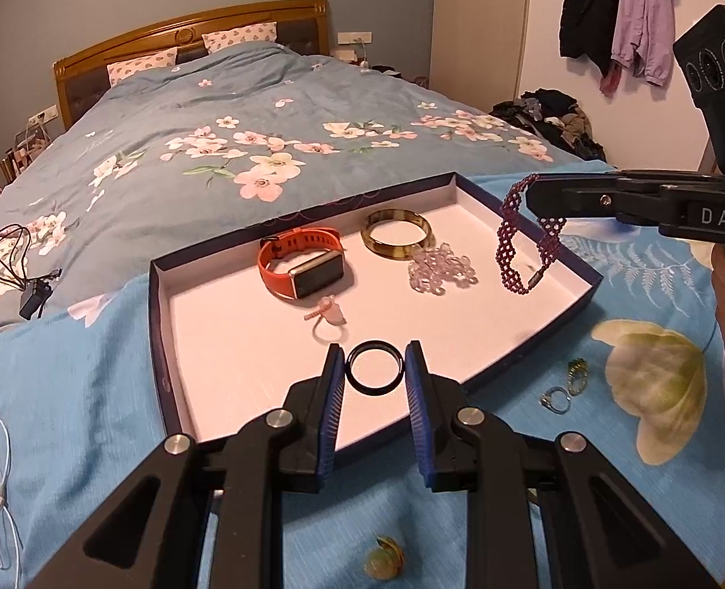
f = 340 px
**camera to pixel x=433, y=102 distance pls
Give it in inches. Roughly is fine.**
Roughly 38 in.

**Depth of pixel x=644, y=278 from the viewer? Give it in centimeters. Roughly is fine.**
Close to 26 cm.

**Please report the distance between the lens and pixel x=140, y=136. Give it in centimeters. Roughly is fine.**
65 cm from the camera.

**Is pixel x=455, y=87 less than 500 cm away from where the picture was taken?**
yes

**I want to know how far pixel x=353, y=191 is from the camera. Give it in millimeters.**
484 mm from the camera.

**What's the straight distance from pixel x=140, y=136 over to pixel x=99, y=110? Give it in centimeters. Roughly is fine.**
Approximately 94 cm.

